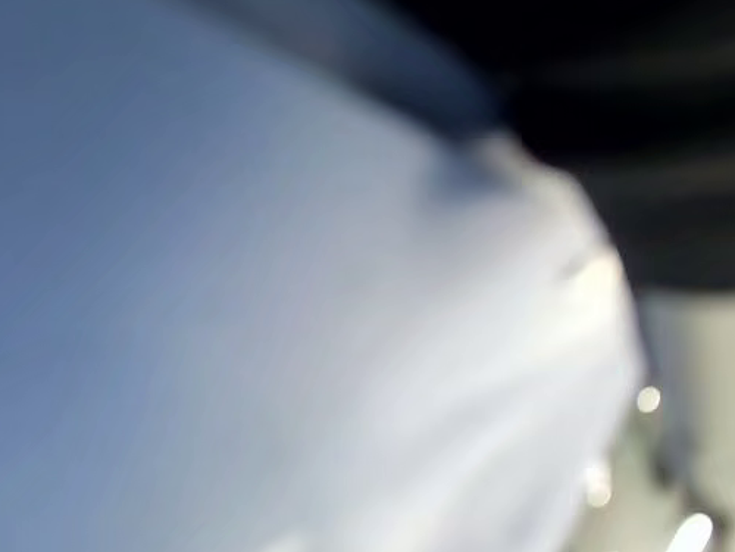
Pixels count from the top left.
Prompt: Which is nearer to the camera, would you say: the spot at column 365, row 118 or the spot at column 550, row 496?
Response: The spot at column 365, row 118.

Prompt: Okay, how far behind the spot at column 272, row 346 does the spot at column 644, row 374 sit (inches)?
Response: 2.0in.

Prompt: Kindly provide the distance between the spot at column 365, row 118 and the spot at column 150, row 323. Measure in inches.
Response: 1.7in.

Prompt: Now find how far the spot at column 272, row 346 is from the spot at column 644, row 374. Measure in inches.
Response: 4.1in.

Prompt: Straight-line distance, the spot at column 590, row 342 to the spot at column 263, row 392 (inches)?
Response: 3.2in.

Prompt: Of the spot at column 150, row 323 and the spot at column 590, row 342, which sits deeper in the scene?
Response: The spot at column 590, row 342.

